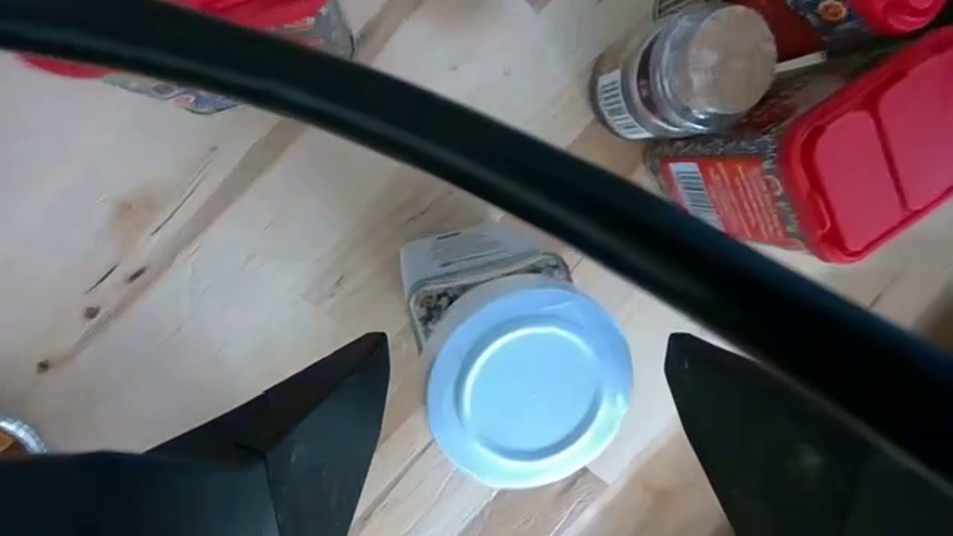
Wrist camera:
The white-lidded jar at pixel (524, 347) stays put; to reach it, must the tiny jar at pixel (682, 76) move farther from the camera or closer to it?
closer

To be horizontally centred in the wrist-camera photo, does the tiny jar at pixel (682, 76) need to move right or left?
left

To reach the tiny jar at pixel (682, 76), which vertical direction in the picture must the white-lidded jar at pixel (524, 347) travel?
up

